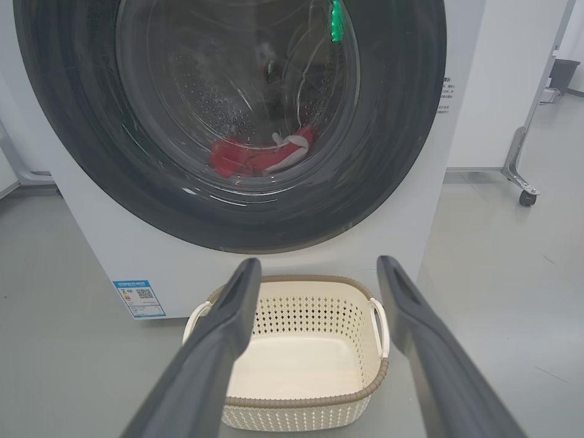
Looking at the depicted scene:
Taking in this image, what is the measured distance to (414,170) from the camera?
38.8 cm

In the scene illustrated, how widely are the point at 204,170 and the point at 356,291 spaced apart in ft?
0.94

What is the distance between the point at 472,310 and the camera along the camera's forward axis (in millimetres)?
571

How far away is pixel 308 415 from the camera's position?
13.70 inches

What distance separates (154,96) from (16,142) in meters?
0.82

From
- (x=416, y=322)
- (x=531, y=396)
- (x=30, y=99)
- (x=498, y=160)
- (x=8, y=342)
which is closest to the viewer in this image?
(x=416, y=322)

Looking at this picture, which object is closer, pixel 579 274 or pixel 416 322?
pixel 416 322

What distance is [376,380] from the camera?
1.154ft

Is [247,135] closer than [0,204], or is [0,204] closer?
[247,135]

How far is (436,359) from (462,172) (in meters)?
1.19

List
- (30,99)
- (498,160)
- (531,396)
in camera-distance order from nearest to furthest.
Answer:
(30,99)
(531,396)
(498,160)

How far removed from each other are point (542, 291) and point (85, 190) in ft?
2.82

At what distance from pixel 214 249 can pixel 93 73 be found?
0.25 m

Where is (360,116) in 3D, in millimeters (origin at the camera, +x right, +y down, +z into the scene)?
(81, -121, 348)

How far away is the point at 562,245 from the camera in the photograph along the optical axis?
2.354ft

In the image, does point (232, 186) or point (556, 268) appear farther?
point (556, 268)

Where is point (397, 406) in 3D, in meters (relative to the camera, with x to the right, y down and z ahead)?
(0.155, 0.276, 0.431)

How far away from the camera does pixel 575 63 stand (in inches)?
80.12

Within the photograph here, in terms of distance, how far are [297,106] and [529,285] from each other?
2.069ft

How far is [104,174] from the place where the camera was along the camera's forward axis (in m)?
0.36

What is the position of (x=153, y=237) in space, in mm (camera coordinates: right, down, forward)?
(-201, 28, 449)

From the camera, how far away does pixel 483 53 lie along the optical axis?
0.76 meters

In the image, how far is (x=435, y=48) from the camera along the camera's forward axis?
10.77 inches
